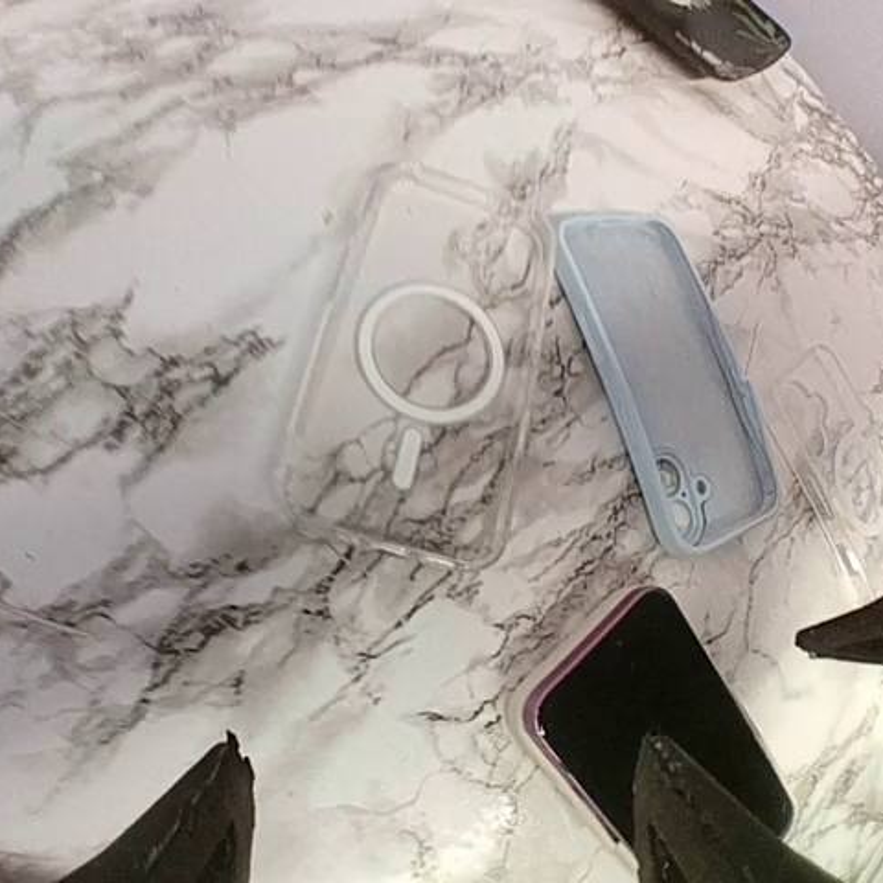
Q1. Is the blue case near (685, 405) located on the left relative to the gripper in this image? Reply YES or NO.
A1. NO

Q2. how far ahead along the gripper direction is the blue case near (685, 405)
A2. roughly 17.7 centimeters

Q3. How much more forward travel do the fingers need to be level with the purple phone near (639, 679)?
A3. roughly 8.4 centimeters

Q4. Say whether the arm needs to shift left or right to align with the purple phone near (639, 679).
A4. right

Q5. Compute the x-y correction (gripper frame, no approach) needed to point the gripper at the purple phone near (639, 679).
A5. right by 6.9 centimeters, then down by 6.5 centimeters

